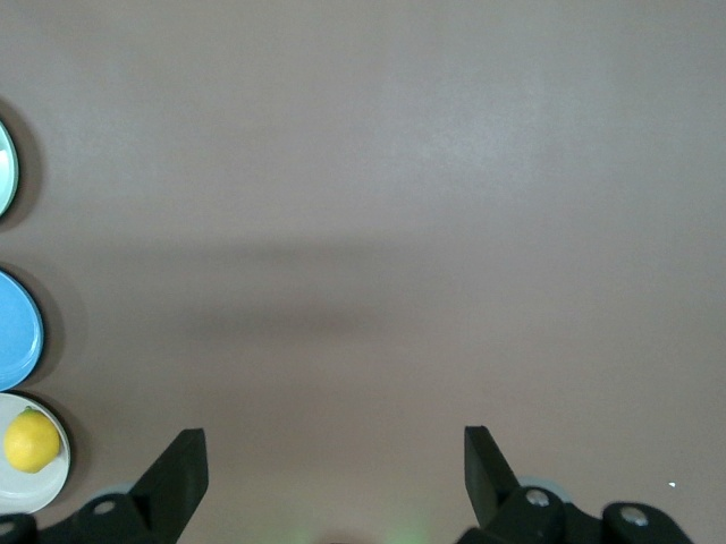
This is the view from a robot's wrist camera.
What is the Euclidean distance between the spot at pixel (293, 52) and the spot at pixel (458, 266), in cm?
34.1 centimetres
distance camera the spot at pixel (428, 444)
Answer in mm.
632 millimetres
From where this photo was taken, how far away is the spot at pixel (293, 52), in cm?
53.8 centimetres
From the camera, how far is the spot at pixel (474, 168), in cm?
55.2 centimetres
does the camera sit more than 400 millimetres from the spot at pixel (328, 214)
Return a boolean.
True
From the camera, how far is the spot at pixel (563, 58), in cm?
52.0 centimetres
